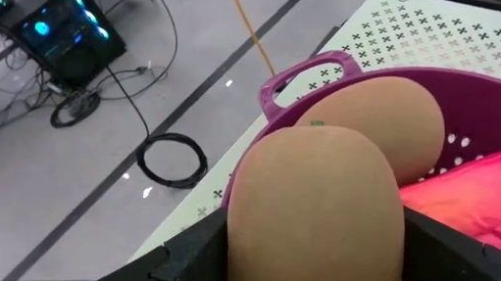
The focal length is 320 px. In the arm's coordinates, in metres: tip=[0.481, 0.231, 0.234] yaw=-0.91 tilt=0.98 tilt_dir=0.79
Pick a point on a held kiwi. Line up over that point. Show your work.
Held kiwi: pixel (317, 235)
Spot straight below the gripper: (309, 215)
Error right in the image ≈ 0.005 m
Error up in the image ≈ -0.020 m
Image right, in the arm's axes = (cos(yaw), sin(yaw)) = (cos(-0.91), sin(-0.91)) = (0.614, -0.790)
Image up, in the arm's axes = (-sin(yaw), cos(yaw)) = (0.790, 0.614)
Move = error right · image right + error up · image up = 0.005 · (0.614, -0.790) + (-0.020) · (0.790, 0.614) = (-0.013, -0.016) m
Goal = tip + move = (0.481, 0.231) + (-0.013, -0.016) = (0.468, 0.215) m
Distance to move = √((-0.013)² + (-0.016)²) = 0.021 m
Already lined up (within 0.02 m)? 0.021 ≥ 0.02, so no
